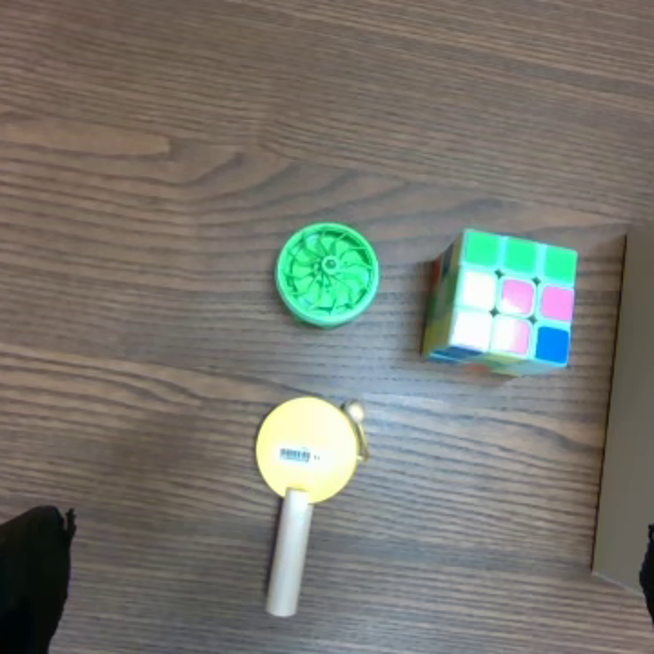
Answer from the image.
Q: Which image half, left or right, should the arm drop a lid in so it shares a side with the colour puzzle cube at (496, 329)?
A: Right
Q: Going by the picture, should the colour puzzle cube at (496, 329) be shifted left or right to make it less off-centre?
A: Left
